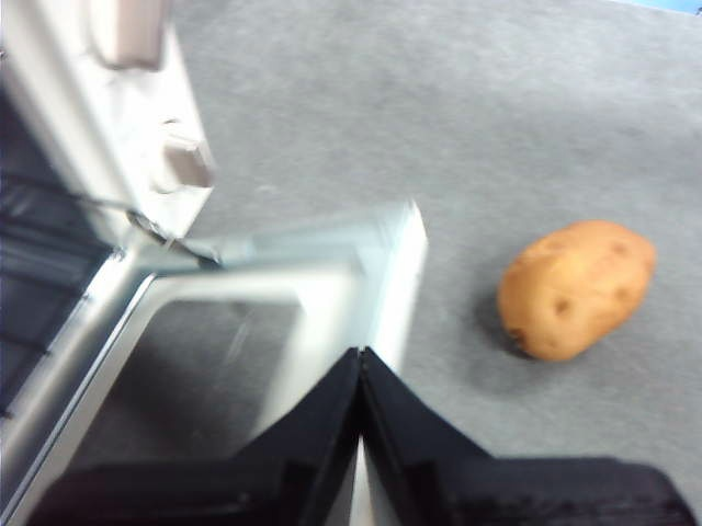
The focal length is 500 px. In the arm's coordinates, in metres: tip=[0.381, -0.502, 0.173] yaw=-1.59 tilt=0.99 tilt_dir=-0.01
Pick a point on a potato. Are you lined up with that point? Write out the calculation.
Potato: pixel (576, 284)
Spot straight below the gripper: (367, 504)
Gap right in the image ~ 0.106 m
Gap up in the image ~ 0.090 m
Image right, in the arm's axes = (cos(yaw), sin(yaw)) = (cos(-1.59), sin(-1.59)) = (-0.019, -1.000)
Image up, in the arm's axes = (-sin(yaw), cos(yaw)) = (1.000, -0.019)
Move = gap right * image right + gap up * image up = 0.106 * (-0.019, -1.000) + 0.090 * (1.000, -0.019) = (0.088, -0.108) m
New position = tip + move = (0.381, -0.502) + (0.088, -0.108) = (0.469, -0.610) m
Distance to move = sqrt(0.088**2 + (-0.108)**2) = 0.139 m
Lined up (within 0.02 m)? 0.139 >= 0.02, so no
